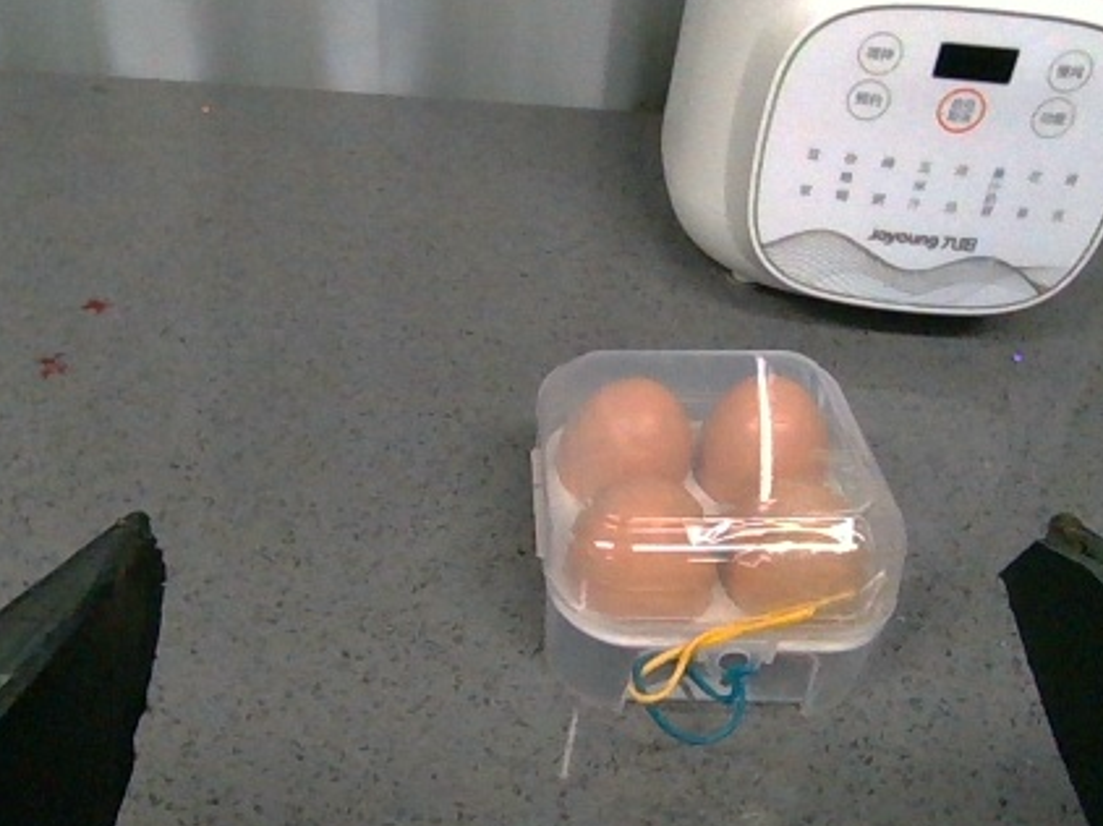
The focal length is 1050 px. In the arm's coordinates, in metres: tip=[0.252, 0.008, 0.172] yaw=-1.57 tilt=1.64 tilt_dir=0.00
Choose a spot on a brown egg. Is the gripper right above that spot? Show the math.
Brown egg: at (631, 429)
Where the gripper would land: below the image
Gap right in the image ≈ 0.037 m
Gap up in the image ≈ 0.190 m
Image right, in the arm's axes = (cos(yaw), sin(yaw)) = (cos(-1.57), sin(-1.57)) = (0.001, -1.000)
Image up, in the arm's axes = (-sin(yaw), cos(yaw)) = (1.000, 0.001)
Move = gap right * image right + gap up * image up = 0.037 * (0.001, -1.000) + 0.190 * (1.000, 0.001) = (0.190, -0.037) m
Target = tip + move = (0.252, 0.008) + (0.190, -0.037) = (0.442, -0.029) m
Distance to move = sqrt(0.190^2 + (-0.037)^2) = 0.194 m
Lined up (within 0.02 m)? 0.194 >= 0.02, so no
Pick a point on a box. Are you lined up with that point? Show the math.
Box: at (712, 495)
Where the gripper would land: below the image
Gap right in the image ≈ 0.061 m
Gap up in the image ≈ 0.176 m
Image right, in the arm's axes = (cos(yaw), sin(yaw)) = (cos(-1.57), sin(-1.57)) = (0.001, -1.000)
Image up, in the arm's axes = (-sin(yaw), cos(yaw)) = (1.000, 0.001)
Move = gap right * image right + gap up * image up = 0.061 * (0.001, -1.000) + 0.176 * (1.000, 0.001) = (0.176, -0.061) m
Target = tip + move = (0.252, 0.008) + (0.176, -0.061) = (0.428, -0.053) m
Distance to move = sqrt(0.176^2 + (-0.061)^2) = 0.186 m
Lined up (within 0.02 m)? 0.186 >= 0.02, so no
